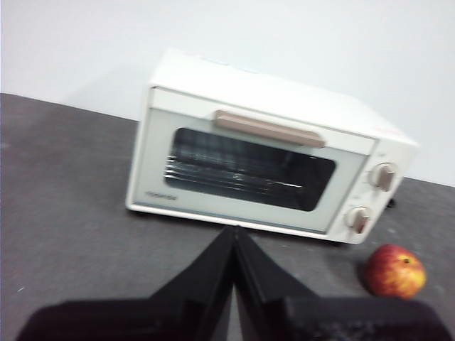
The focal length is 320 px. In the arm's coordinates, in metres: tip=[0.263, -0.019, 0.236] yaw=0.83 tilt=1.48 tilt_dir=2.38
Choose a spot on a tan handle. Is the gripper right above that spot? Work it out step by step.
Tan handle: at (226, 120)
Going straight down, the gripper lands: below the picture
Error right in the picture: about -0.002 m
Error up in the picture: about 0.232 m
Picture right, in the arm's axes = (cos(yaw), sin(yaw)) = (cos(0.83), sin(0.83)) = (0.675, 0.738)
Picture up, in the arm's axes = (-sin(yaw), cos(yaw)) = (-0.738, 0.675)
Move = error right * picture right + error up * picture up = -0.002 * (0.675, 0.738) + 0.232 * (-0.738, 0.675) = (-0.173, 0.155) m
Goal = tip + move = (0.263, -0.019) + (-0.173, 0.155) = (0.090, 0.136) m
Length of the move = sqrt((-0.173)^2 + 0.155^2) = 0.232 m
Lined up (within 0.02 m)? 0.232 >= 0.02, so no
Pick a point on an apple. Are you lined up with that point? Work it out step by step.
Apple: at (394, 271)
Going straight down, the gripper lands: below the picture
Error right in the picture: about 0.268 m
Error up in the picture: about 0.222 m
Picture right, in the arm's axes = (cos(yaw), sin(yaw)) = (cos(0.83), sin(0.83)) = (0.675, 0.738)
Picture up, in the arm's axes = (-sin(yaw), cos(yaw)) = (-0.738, 0.675)
Move = error right * picture right + error up * picture up = 0.268 * (0.675, 0.738) + 0.222 * (-0.738, 0.675) = (0.017, 0.348) m
Goal = tip + move = (0.263, -0.019) + (0.017, 0.348) = (0.280, 0.329) m
Length of the move = sqrt(0.017^2 + 0.348^2) = 0.348 m
Lined up (within 0.02 m)? 0.348 >= 0.02, so no
